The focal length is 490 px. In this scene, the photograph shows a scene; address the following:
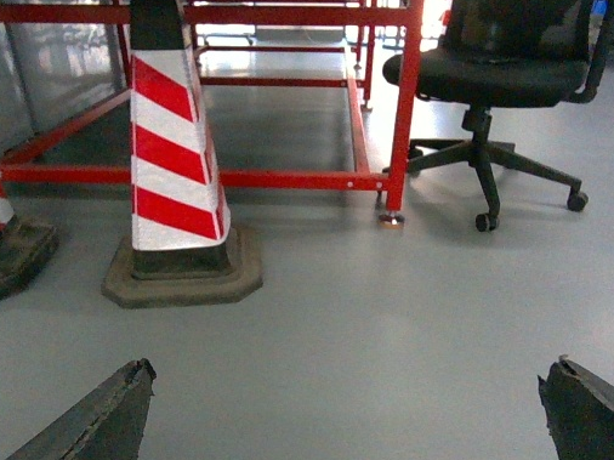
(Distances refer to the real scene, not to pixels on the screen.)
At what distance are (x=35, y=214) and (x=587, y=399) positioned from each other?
1657 mm

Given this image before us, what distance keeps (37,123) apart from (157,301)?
1.219 m

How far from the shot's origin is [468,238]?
1381mm

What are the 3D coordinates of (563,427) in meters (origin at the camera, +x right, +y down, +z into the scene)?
(0.048, 0.037, 0.089)

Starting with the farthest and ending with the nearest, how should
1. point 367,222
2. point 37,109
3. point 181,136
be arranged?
point 37,109 > point 367,222 > point 181,136

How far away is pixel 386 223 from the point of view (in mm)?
1453

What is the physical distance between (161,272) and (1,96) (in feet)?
3.533

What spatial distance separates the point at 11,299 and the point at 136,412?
119.0cm

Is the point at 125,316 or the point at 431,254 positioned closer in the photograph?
the point at 125,316

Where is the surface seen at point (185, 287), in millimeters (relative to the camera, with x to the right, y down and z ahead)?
(-277, 130, 1092)

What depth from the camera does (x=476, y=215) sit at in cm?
151.6

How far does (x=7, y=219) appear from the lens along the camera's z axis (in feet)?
3.930

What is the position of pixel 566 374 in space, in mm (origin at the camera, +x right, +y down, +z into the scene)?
(48, 27, 90)

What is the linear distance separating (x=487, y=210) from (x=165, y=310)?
1036 mm

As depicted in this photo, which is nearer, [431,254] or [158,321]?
[158,321]

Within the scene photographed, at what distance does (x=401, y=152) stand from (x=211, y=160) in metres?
0.521

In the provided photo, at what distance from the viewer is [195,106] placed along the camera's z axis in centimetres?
102.5

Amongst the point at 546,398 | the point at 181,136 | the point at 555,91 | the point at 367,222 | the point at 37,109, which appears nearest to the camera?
the point at 546,398

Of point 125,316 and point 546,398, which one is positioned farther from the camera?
point 125,316

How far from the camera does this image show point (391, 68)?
4.666ft

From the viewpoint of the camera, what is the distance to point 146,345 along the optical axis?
37.75 inches

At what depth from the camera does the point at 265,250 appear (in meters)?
1.301

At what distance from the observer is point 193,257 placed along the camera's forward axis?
1114 mm
